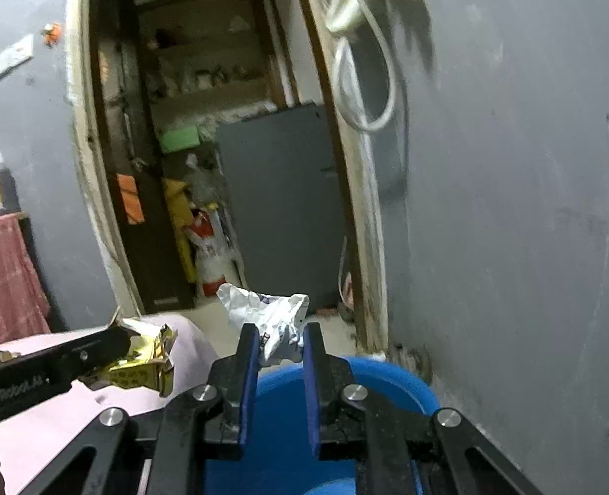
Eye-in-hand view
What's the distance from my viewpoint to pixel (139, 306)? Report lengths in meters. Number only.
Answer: 0.778
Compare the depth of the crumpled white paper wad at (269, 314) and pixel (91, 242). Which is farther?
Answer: pixel (91, 242)
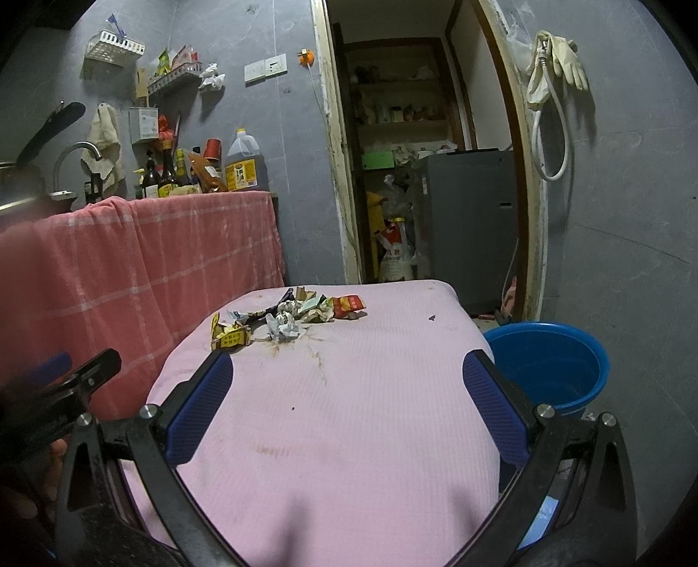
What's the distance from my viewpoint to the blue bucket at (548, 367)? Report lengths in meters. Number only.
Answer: 0.416
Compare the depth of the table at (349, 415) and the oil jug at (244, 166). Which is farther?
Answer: oil jug
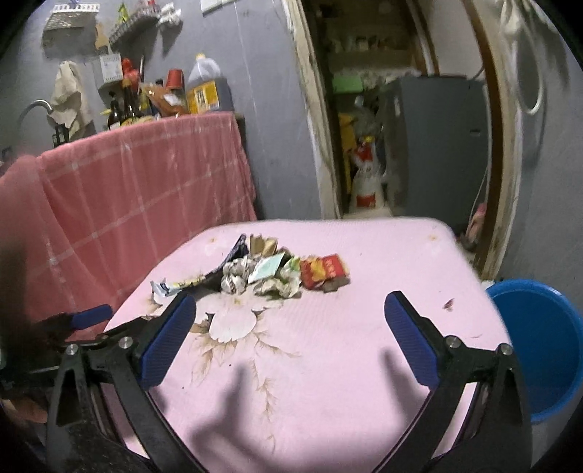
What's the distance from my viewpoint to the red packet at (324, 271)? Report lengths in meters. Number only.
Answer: 0.221
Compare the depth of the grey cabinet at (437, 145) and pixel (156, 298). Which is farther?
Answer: grey cabinet at (437, 145)
